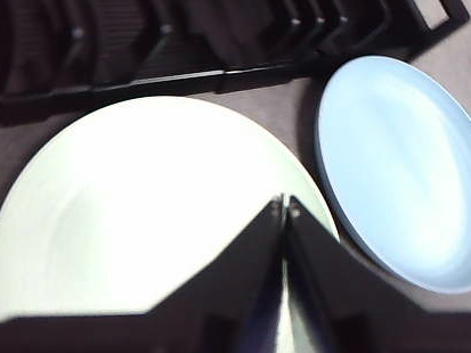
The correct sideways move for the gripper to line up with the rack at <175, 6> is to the left.
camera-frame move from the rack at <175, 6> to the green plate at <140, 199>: 0.4 centimeters left, 12.9 centimeters down and 7.7 centimeters back
